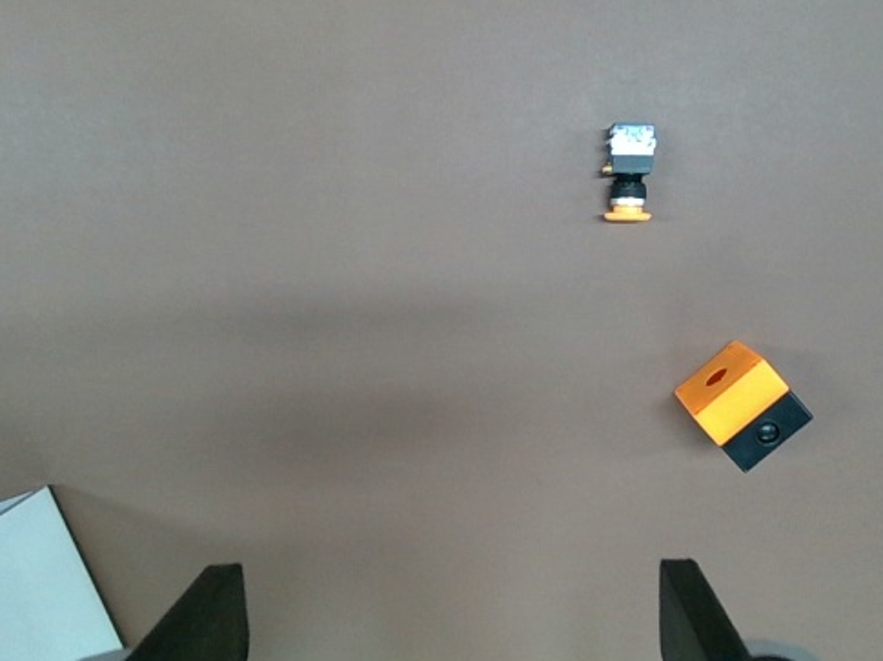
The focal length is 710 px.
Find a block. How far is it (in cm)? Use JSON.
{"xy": [740, 401], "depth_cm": 55.1}
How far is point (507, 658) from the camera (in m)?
0.686
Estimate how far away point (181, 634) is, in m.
0.121
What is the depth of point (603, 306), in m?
0.616
